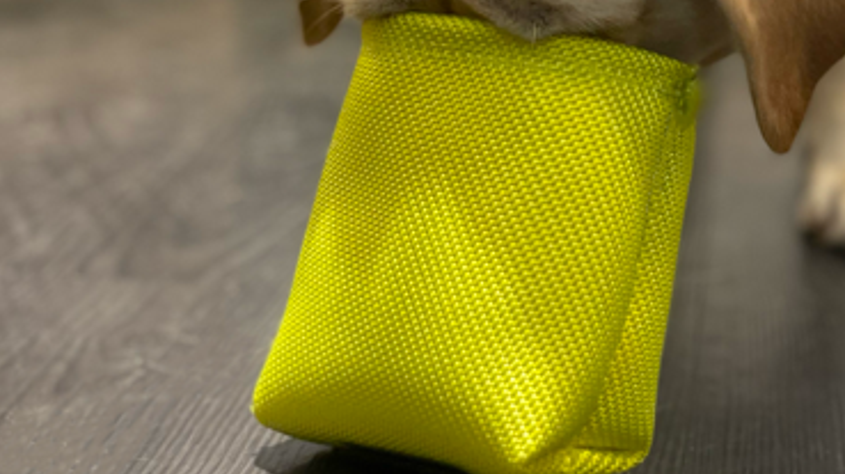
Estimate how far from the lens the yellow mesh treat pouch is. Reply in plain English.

68 cm from the camera.

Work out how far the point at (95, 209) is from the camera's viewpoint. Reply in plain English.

96 cm, roughly.

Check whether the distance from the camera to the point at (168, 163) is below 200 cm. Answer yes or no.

Yes.

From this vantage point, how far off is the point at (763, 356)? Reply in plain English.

Maybe 84 cm.

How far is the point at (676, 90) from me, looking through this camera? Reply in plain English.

The depth is 71 cm.

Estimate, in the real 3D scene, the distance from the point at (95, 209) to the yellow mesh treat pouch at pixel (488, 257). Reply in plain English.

Around 35 cm, point to point.

